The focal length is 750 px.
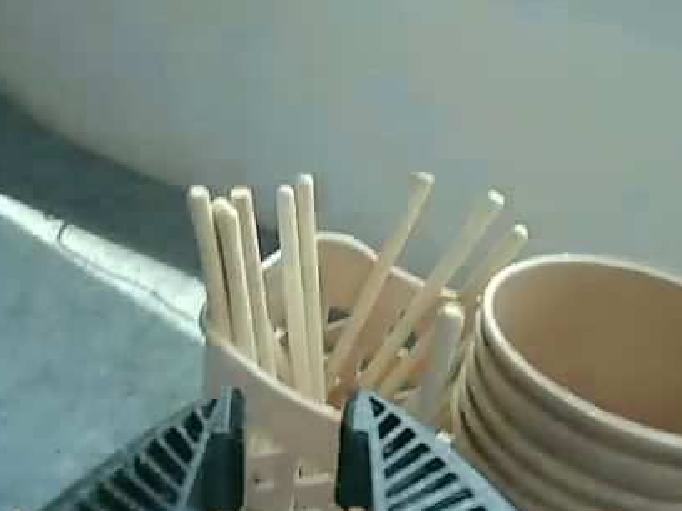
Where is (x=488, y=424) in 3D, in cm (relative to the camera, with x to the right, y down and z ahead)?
(3.4, 3.9, 17.7)

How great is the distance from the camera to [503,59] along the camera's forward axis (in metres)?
0.446

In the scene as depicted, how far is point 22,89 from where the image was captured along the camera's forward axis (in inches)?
27.35

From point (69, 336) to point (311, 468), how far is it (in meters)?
0.272

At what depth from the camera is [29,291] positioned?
1.520 ft

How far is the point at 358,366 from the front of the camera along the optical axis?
0.897ft

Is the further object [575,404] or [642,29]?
[642,29]

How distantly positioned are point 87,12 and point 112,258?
0.230 metres

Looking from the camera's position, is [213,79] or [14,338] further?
[213,79]

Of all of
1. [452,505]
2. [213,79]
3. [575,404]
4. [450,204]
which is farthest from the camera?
[213,79]

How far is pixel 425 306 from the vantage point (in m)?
0.250

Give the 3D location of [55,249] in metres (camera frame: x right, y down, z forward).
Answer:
(-0.196, -0.004, 0.508)

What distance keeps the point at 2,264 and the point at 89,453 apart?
7.13 inches

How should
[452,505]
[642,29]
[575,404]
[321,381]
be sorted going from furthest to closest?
[642,29], [321,381], [575,404], [452,505]

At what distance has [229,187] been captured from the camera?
60.1 cm

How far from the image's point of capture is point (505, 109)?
0.457 m

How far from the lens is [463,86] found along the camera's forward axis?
0.465 meters

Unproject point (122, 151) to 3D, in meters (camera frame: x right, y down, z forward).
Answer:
(-0.191, -0.092, 0.650)

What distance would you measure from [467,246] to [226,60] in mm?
368

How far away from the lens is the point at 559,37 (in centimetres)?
42.5

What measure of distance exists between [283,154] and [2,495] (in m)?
0.313

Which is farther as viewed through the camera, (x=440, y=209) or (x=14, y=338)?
(x=440, y=209)

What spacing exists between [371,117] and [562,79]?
0.418ft
